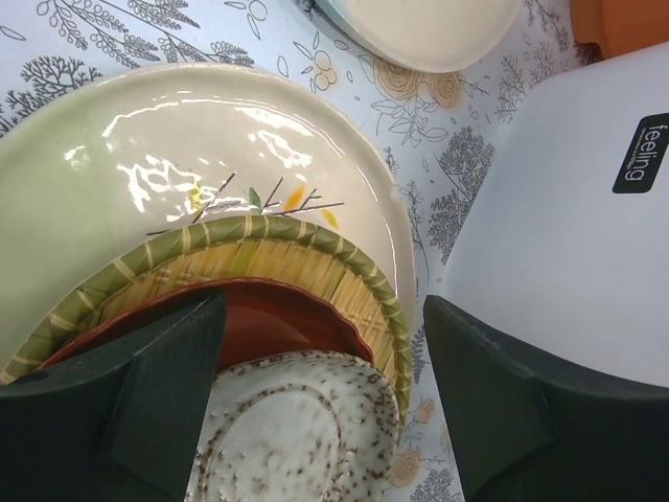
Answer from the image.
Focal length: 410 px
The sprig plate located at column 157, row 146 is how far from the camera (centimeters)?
15.0 centimeters
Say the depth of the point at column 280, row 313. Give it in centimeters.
16.5 centimeters
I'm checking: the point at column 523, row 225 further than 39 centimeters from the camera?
No
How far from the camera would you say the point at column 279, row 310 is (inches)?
6.4 inches
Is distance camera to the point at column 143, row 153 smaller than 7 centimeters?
No
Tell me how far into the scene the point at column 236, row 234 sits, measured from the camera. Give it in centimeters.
14.3 centimeters
